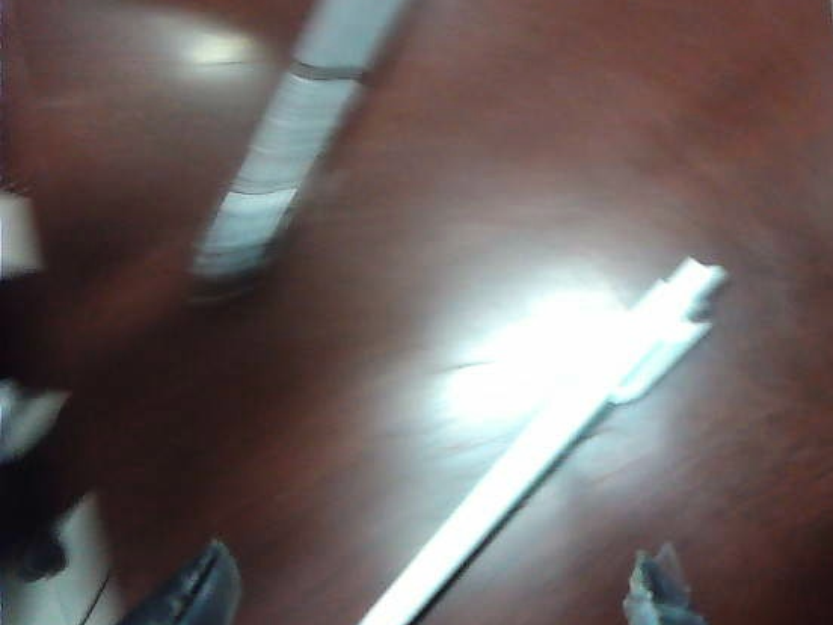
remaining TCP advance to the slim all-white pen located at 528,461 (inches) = 3.2
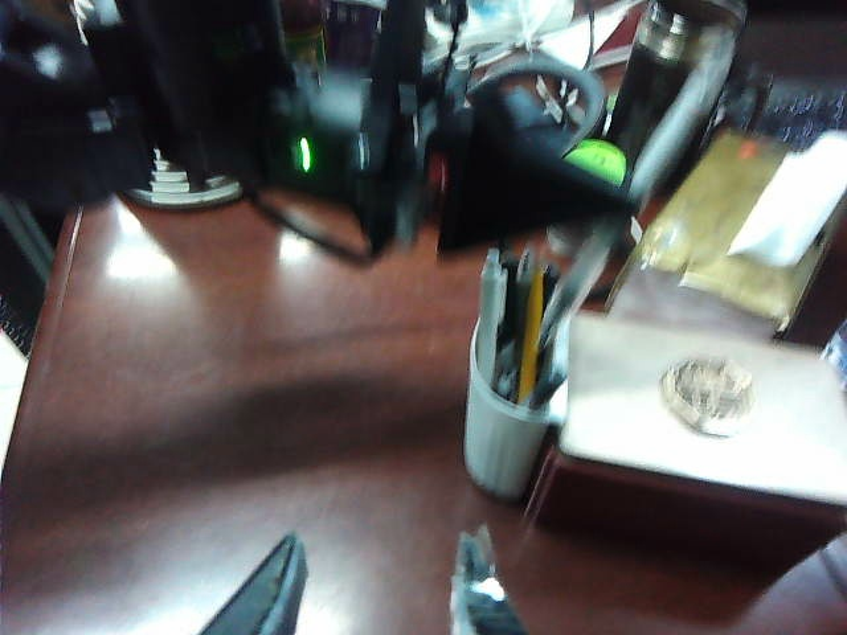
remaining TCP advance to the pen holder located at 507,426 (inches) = 6.9
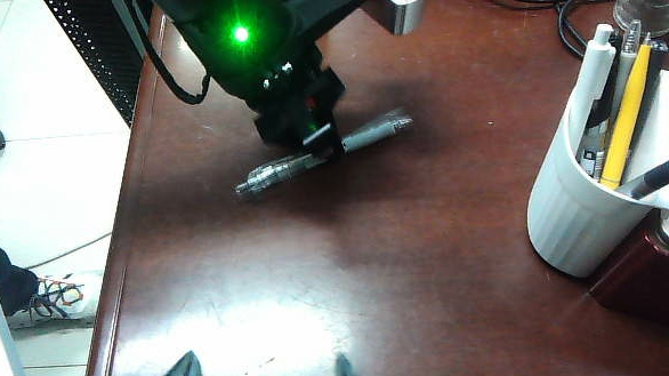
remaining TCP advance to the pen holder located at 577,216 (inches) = 6.5
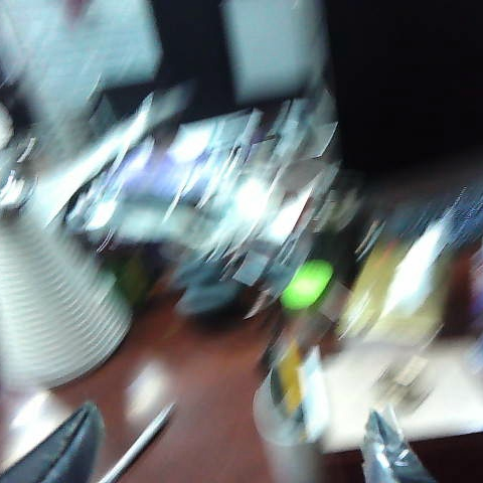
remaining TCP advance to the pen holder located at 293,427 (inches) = 7.5
